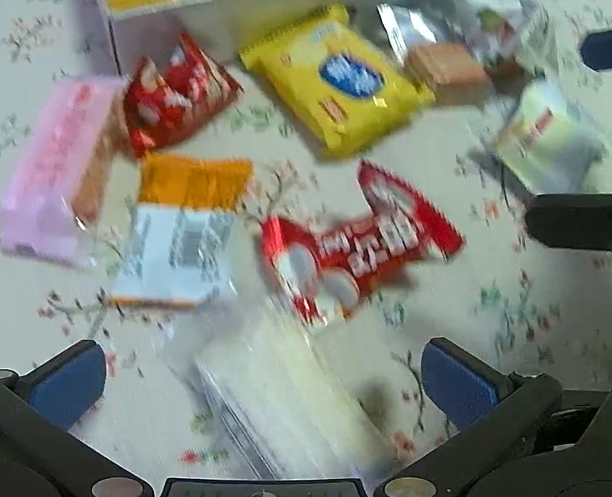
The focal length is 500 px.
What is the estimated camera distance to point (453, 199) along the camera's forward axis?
22.7 centimetres

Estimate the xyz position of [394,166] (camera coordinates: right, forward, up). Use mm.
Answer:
(43, 235, 39)

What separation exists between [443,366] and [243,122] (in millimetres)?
168

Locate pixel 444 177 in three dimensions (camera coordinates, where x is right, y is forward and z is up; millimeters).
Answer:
(67, 233, 34)

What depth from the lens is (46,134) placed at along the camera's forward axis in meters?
0.196

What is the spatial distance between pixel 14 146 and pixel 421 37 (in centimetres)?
23.7

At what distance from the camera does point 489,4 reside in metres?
0.252

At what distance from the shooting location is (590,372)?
0.603 ft

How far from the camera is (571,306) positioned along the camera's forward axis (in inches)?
7.88

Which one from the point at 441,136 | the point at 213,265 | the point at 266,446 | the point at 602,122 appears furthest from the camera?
the point at 602,122

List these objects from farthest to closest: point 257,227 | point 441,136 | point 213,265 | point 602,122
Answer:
1. point 602,122
2. point 441,136
3. point 257,227
4. point 213,265

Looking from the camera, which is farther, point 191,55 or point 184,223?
point 191,55

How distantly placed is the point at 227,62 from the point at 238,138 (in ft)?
0.187

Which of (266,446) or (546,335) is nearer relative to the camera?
(266,446)

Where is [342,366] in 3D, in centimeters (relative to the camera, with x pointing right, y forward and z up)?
(1.4, 18.2, -4.4)

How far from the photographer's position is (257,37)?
0.255m

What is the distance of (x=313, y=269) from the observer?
0.189 meters

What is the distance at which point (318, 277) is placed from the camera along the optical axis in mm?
187

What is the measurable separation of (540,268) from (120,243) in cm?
18.6

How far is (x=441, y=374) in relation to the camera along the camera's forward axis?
0.123 m

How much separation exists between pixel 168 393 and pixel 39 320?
0.062 metres

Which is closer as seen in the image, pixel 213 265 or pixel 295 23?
pixel 213 265

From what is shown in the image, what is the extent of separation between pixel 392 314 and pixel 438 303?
0.021 meters
